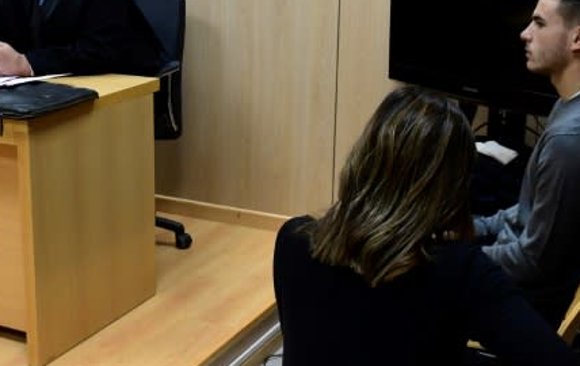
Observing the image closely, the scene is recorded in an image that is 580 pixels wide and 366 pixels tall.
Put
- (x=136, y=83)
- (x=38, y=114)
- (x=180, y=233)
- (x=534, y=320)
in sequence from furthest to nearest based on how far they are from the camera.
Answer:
1. (x=180, y=233)
2. (x=136, y=83)
3. (x=38, y=114)
4. (x=534, y=320)

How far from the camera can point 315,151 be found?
3924mm

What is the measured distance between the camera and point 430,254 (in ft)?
4.94

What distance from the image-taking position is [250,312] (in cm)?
319

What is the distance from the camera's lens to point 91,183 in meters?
2.80

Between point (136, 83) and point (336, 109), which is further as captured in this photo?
point (336, 109)

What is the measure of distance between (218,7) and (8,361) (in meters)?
1.75

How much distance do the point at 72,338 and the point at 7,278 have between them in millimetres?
262

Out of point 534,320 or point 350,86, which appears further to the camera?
point 350,86

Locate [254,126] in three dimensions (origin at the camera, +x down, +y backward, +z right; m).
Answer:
(-0.23, -4.01, -0.15)

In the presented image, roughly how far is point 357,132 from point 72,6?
4.02 ft

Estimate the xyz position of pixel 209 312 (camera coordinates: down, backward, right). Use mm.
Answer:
(417, -3174, -260)

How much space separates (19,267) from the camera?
2736mm

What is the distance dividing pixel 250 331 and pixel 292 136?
3.42ft

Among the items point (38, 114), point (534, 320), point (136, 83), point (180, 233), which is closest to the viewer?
point (534, 320)

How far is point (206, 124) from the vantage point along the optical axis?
409cm

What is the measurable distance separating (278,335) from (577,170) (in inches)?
51.9

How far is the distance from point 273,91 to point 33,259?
1.56 metres

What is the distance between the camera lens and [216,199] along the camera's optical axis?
4.16 m

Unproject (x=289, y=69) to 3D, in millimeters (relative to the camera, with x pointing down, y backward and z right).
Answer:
(-442, -3873, -4)

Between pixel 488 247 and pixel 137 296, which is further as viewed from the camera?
pixel 137 296

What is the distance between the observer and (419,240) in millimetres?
1501

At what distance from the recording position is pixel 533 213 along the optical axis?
2.41m
